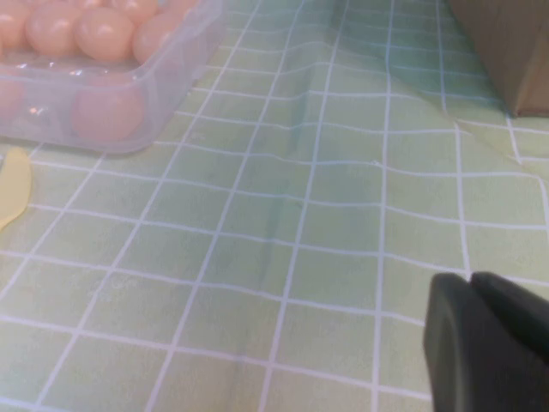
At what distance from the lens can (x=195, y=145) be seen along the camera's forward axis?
1.210 feet

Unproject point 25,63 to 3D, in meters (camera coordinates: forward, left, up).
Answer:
(0.434, 0.201, 0.124)

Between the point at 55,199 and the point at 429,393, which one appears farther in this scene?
the point at 55,199

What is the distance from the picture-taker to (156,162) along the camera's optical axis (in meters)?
0.354

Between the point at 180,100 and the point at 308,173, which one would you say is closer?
the point at 308,173

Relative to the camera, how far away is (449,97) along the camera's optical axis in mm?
427

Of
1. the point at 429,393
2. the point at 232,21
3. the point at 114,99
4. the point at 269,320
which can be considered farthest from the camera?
the point at 232,21

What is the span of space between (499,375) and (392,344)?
0.183 m

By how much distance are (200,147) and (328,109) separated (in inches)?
4.06

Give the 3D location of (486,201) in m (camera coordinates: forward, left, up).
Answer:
(0.325, -0.136, 0.007)

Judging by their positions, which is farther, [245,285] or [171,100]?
[171,100]

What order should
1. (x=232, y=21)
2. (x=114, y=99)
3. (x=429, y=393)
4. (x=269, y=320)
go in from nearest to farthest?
(x=429, y=393) → (x=269, y=320) → (x=114, y=99) → (x=232, y=21)

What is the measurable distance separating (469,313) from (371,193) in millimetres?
240

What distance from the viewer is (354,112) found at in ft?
1.280

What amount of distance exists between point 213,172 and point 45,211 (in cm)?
10.6

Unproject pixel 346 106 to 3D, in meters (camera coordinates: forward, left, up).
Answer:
(0.395, -0.061, 0.080)

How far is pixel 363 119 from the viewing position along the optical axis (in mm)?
384

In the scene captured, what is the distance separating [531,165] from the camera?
37.0cm

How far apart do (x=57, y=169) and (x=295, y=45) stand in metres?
0.246

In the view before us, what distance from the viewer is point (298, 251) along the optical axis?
0.966 ft

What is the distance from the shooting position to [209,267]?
0.285m

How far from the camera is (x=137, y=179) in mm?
341

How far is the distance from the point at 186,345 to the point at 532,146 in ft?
0.964
